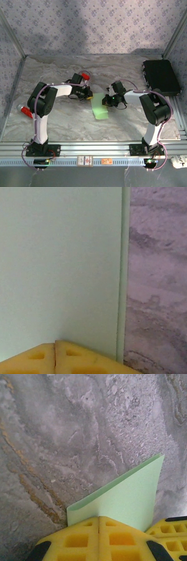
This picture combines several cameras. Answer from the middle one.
Q1. Which has more distance from the camera: point (x=1, y=212) or point (x=183, y=358)?
A1. point (x=1, y=212)

Q2. Distance, the sheet located at (x=40, y=237) to point (x=70, y=284), in centimetres? No need to be exact.
A2. 2 cm

Q3. The sheet located at (x=40, y=237) is less than 5 cm from camera, true? Reply YES or NO.
A3. NO

Q4. the depth at point (x=27, y=300), in centimetres? No need to be exact.
A4. 10 cm

Q5. Camera distance of point (x=10, y=294), in centimetres? No need to be exact.
A5. 10 cm

Q6. I want to know how far point (x=70, y=284) is from the camera. Use centimetres. No need to be exact.
A6. 9 cm

